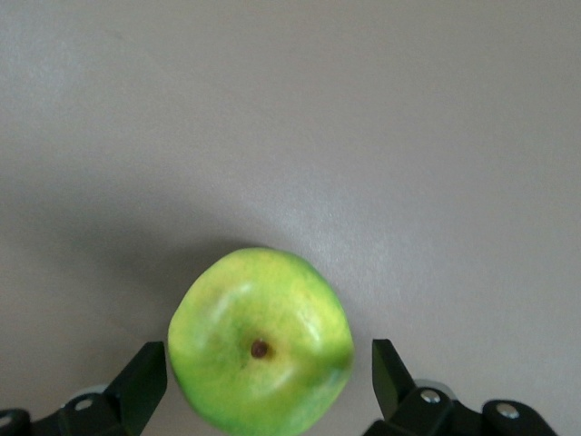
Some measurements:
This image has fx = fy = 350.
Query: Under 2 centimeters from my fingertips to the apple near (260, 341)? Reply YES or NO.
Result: NO
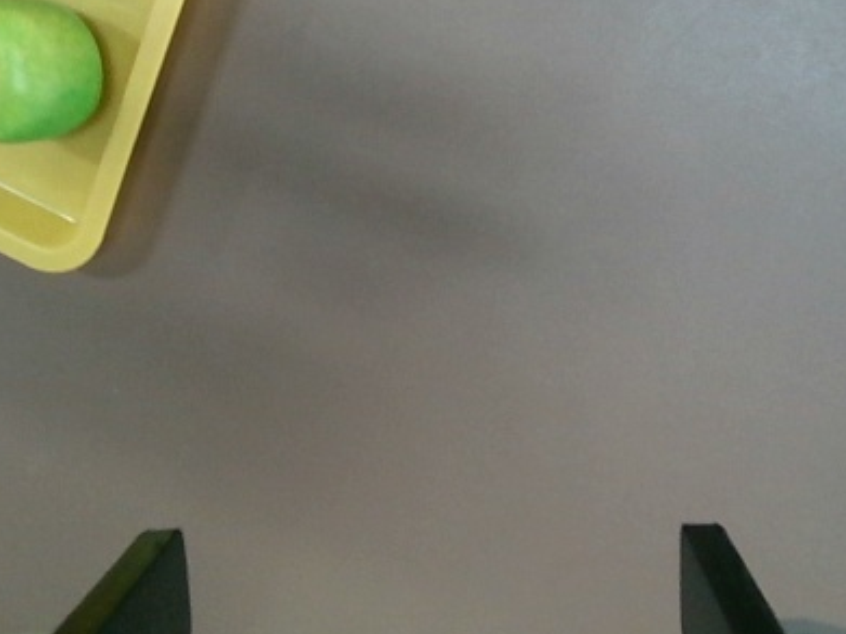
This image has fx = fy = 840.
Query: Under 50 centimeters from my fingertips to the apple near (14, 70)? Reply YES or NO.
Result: YES
